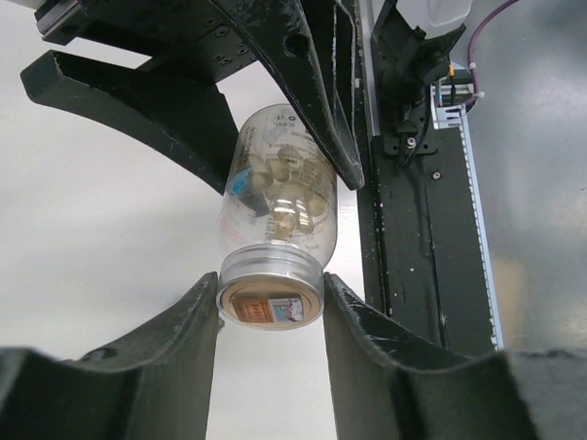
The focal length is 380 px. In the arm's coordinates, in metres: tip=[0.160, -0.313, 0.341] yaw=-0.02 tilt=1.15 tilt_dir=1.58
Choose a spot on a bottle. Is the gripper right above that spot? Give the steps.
Bottle: at (278, 208)
Where the gripper would land: (274, 281)
Gap right in the image ≈ 0.002 m
Gap up in the image ≈ 0.026 m
Image right, in the arm's axes = (cos(yaw), sin(yaw)) = (cos(-0.02), sin(-0.02)) = (1.000, -0.020)
Image up, in the arm's axes = (-sin(yaw), cos(yaw)) = (0.020, 1.000)
Move = gap right · image right + gap up · image up = 0.002 · (1.000, -0.020) + 0.026 · (0.020, 1.000) = (0.003, 0.026) m
Goal = tip + move = (0.160, -0.313) + (0.003, 0.026) = (0.163, -0.287) m
Length of the move = √(0.003² + 0.026²) = 0.026 m
Lined up (within 0.02 m)? 0.026 ≥ 0.02, so no
